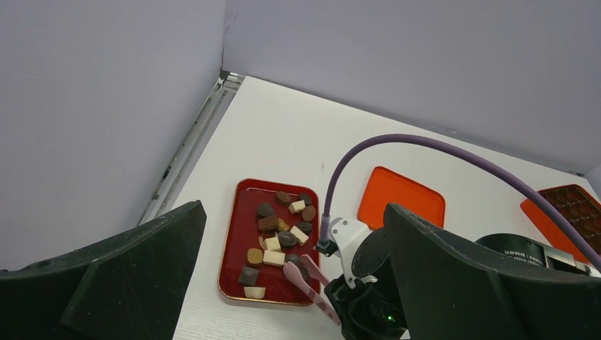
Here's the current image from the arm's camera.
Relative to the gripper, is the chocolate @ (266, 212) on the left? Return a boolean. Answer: True
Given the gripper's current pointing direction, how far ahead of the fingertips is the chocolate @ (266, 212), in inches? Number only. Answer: 8.9
